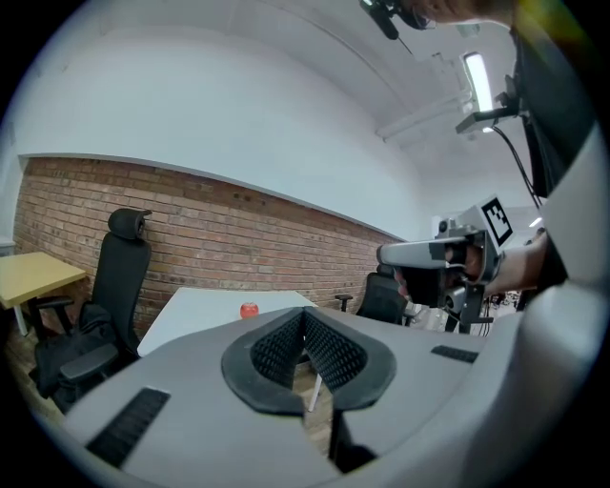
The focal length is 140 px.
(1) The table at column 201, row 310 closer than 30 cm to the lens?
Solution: no
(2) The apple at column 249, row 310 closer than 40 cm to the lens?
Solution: no
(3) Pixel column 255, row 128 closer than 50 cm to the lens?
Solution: no
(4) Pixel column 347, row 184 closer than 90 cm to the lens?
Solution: no
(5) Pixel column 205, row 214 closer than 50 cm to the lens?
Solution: no
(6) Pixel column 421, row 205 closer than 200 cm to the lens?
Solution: no
